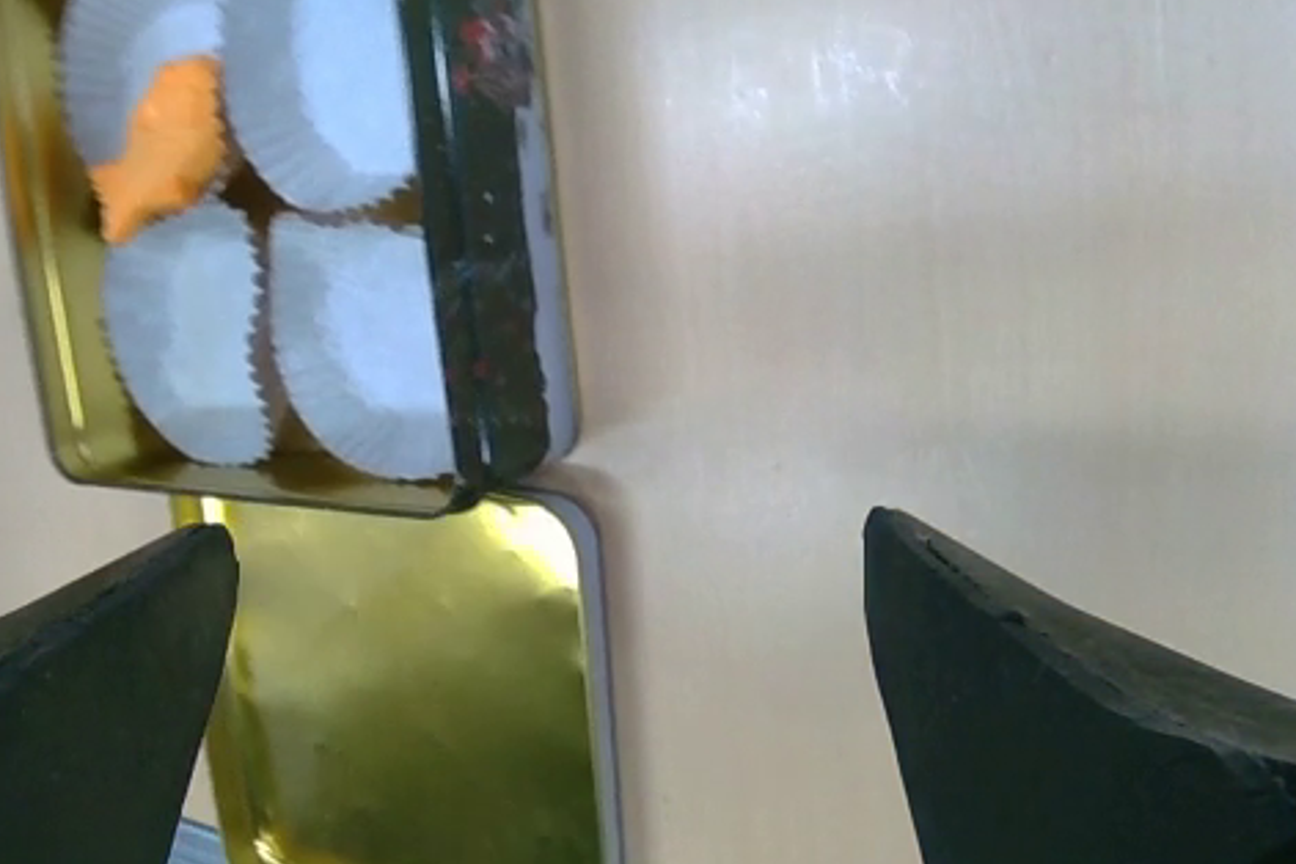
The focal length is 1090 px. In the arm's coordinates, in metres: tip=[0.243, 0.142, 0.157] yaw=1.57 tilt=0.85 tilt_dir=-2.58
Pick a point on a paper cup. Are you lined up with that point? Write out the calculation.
Paper cup: at (317, 94)
Spot straight below the gripper: (857, 388)
Offset right in the picture ~ -0.161 m
Offset up in the picture ~ 0.079 m
Picture right, in the arm's axes = (cos(yaw), sin(yaw)) = (cos(1.57), sin(1.57)) = (0.001, 1.000)
Picture up, in the arm's axes = (-sin(yaw), cos(yaw)) = (-1.000, 0.001)
Move = offset right * picture right + offset up * picture up = -0.161 * (0.001, 1.000) + 0.079 * (-1.000, 0.001) = (-0.079, -0.161) m
Target = tip + move = (0.243, 0.142) + (-0.079, -0.161) = (0.164, -0.019) m
Distance to move = sqrt((-0.079)**2 + (-0.161)**2) = 0.179 m
Lined up (within 0.02 m)? 0.179 >= 0.02, so no
